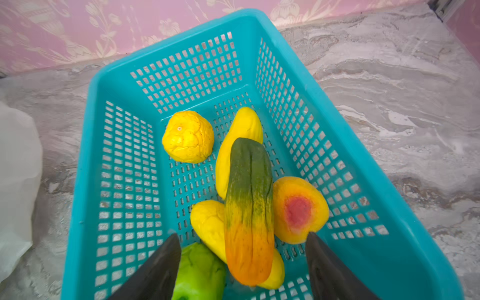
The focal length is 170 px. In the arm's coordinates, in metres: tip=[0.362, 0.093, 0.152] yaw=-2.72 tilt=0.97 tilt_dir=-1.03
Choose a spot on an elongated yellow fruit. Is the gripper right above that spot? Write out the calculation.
Elongated yellow fruit: pixel (241, 127)
Where the gripper would land: (252, 244)
Gap right in the image ~ -0.015 m
Gap up in the image ~ 0.138 m
Image right, in the arm's axes = (cos(yaw), sin(yaw)) = (cos(-2.72), sin(-2.72)) = (-0.912, -0.409)
Image up, in the arm's axes = (-sin(yaw), cos(yaw)) = (0.409, -0.912)
Move = gap right * image right + gap up * image up = -0.015 * (-0.912, -0.409) + 0.138 * (0.409, -0.912) = (0.070, -0.120) m
New position = tip + move = (0.362, 0.093) + (0.070, -0.120) = (0.432, -0.027) m
Length of the move = sqrt(0.070**2 + (-0.120)**2) = 0.139 m
Lined up (within 0.02 m)? 0.139 >= 0.02, so no
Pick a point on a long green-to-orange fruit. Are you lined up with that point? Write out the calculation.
Long green-to-orange fruit: pixel (248, 207)
Where the gripper would land: (252, 244)
Gap right in the image ~ -0.003 m
Gap up in the image ~ 0.029 m
Image right, in the arm's axes = (cos(yaw), sin(yaw)) = (cos(-2.72), sin(-2.72)) = (-0.912, -0.409)
Image up, in the arm's axes = (-sin(yaw), cos(yaw)) = (0.409, -0.912)
Move = gap right * image right + gap up * image up = -0.003 * (-0.912, -0.409) + 0.029 * (0.409, -0.912) = (0.015, -0.025) m
New position = tip + move = (0.362, 0.093) + (0.015, -0.025) = (0.377, 0.068) m
Length of the move = sqrt(0.015**2 + (-0.025)**2) = 0.029 m
Lined up (within 0.02 m)? 0.029 >= 0.02, so no
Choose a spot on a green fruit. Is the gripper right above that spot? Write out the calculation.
Green fruit: pixel (199, 270)
Where the gripper would land: (252, 244)
Gap right in the image ~ -0.054 m
Gap up in the image ~ -0.021 m
Image right, in the arm's axes = (cos(yaw), sin(yaw)) = (cos(-2.72), sin(-2.72)) = (-0.912, -0.409)
Image up, in the arm's axes = (-sin(yaw), cos(yaw)) = (0.409, -0.912)
Move = gap right * image right + gap up * image up = -0.054 * (-0.912, -0.409) + (-0.021) * (0.409, -0.912) = (0.041, 0.041) m
New position = tip + move = (0.362, 0.093) + (0.041, 0.041) = (0.403, 0.134) m
Length of the move = sqrt(0.041**2 + 0.041**2) = 0.058 m
Lined up (within 0.02 m)? 0.058 >= 0.02, so no
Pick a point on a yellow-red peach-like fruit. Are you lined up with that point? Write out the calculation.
Yellow-red peach-like fruit: pixel (298, 207)
Where the gripper would land: (252, 244)
Gap right in the image ~ 0.047 m
Gap up in the image ~ 0.032 m
Image right, in the arm's axes = (cos(yaw), sin(yaw)) = (cos(-2.72), sin(-2.72)) = (-0.912, -0.409)
Image up, in the arm's axes = (-sin(yaw), cos(yaw)) = (0.409, -0.912)
Move = gap right * image right + gap up * image up = 0.047 * (-0.912, -0.409) + 0.032 * (0.409, -0.912) = (-0.030, -0.048) m
New position = tip + move = (0.362, 0.093) + (-0.030, -0.048) = (0.332, 0.045) m
Length of the move = sqrt((-0.030)**2 + (-0.048)**2) = 0.057 m
Lined up (within 0.02 m)? 0.057 >= 0.02, so no
